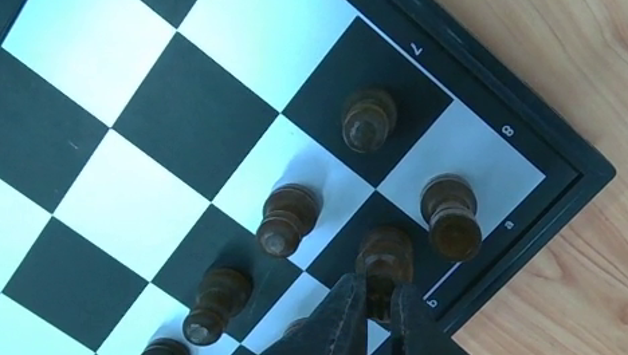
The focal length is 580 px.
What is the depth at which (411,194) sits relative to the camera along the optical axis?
0.17 meters

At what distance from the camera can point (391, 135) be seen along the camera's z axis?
0.17 metres

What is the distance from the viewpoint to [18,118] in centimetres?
18.3

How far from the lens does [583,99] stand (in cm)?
17.5

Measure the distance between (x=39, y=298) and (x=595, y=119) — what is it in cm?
19.0

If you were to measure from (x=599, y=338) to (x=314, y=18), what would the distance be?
15.1cm

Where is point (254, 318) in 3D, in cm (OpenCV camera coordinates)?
(-1.9, 4.6, 19.1)

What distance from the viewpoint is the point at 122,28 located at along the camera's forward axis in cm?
17.1

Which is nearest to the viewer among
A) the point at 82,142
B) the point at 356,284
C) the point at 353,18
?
the point at 356,284

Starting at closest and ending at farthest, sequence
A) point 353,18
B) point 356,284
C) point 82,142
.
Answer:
point 356,284, point 353,18, point 82,142

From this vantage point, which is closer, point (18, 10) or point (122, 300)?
point (18, 10)

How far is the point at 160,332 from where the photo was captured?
0.649ft

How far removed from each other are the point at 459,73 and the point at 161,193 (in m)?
0.10

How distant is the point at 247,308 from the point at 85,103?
7.8 cm

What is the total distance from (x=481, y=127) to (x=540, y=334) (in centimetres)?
8.9

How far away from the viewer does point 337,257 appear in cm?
18.1

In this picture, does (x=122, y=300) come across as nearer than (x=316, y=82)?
No

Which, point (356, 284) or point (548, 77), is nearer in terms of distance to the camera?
point (356, 284)

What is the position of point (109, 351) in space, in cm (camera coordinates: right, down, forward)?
(-6.8, 5.9, 20.3)

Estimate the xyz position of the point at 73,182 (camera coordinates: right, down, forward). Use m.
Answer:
(-0.071, 0.002, 0.186)

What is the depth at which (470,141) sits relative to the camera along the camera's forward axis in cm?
16.4

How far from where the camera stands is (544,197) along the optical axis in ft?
0.54
